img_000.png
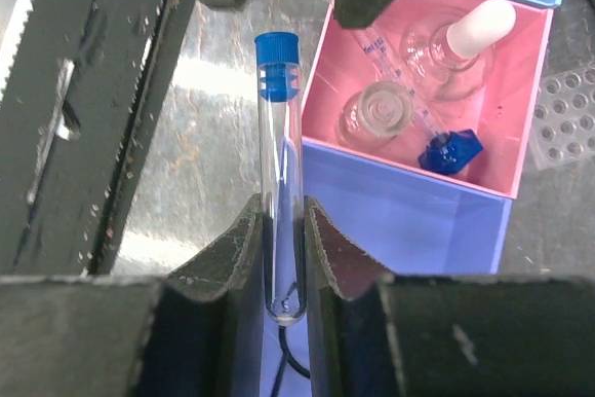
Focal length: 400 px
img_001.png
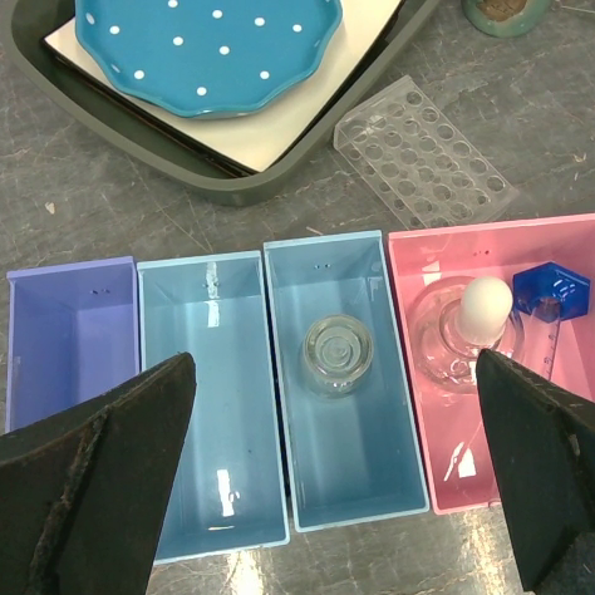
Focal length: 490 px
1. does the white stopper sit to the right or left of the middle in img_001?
right
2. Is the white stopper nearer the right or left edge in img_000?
right
